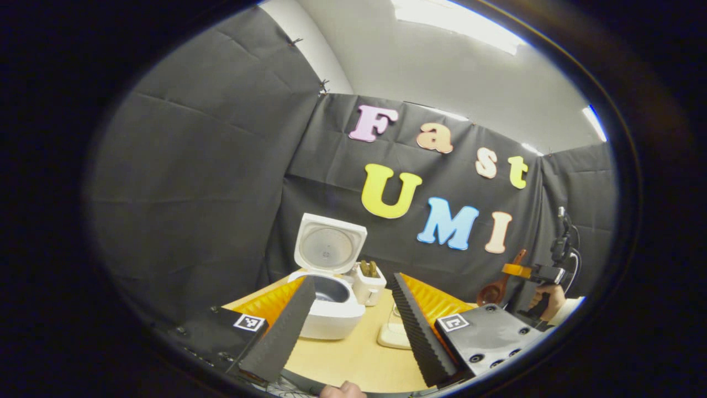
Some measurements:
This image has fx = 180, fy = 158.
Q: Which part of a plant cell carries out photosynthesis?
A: The chloroplast
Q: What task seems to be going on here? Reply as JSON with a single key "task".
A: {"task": "using a gripper at a table with an open rice cooker"}
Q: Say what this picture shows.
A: A fisheye view past a gripper's two fingers shows white kitchen appliances on a table in front of a black backdrop with colourful letters.
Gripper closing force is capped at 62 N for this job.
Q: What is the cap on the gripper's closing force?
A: The closing force is capped at 62 N.
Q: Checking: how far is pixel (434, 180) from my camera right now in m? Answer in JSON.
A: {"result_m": 1.057}
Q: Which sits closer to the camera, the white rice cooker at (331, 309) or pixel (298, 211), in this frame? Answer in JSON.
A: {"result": "white rice cooker at (331, 309)"}
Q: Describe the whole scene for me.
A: A gripper with two dark, ridged fingers reaches over a light wooden table that holds a white rice cooker with its lid open and a small white appliance that looks like a toaster. Black cloth hangs behind the table, with colourful letters on it spelling "Fast UMI". At the right, a hand holds another device with an orange part.
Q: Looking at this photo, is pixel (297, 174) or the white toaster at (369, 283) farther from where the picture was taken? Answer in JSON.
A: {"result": "pixel (297, 174)"}
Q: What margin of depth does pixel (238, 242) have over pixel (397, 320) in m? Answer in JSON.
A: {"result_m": 0.256}
